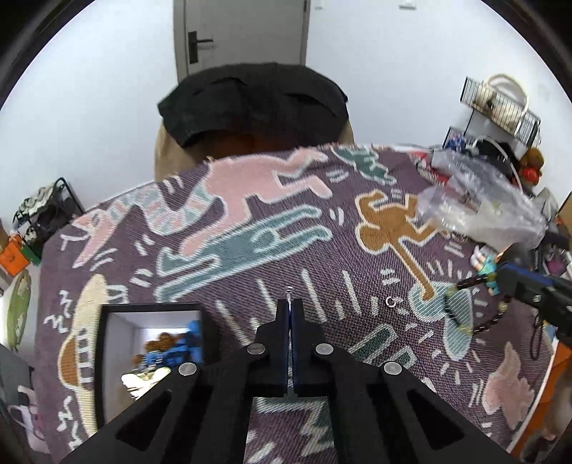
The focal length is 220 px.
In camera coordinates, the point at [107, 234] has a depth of 25.4 centimeters.
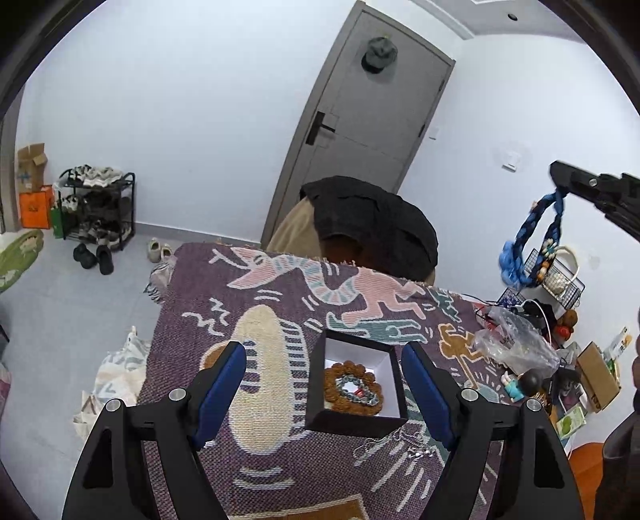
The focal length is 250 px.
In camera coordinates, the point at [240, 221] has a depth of 167.9 centimeters.
